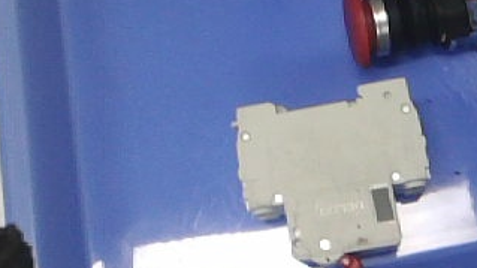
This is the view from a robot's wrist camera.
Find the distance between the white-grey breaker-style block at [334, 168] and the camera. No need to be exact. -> 30 centimetres
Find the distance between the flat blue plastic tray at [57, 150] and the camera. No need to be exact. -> 34 centimetres
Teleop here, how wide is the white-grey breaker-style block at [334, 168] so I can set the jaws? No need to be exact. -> 8 centimetres
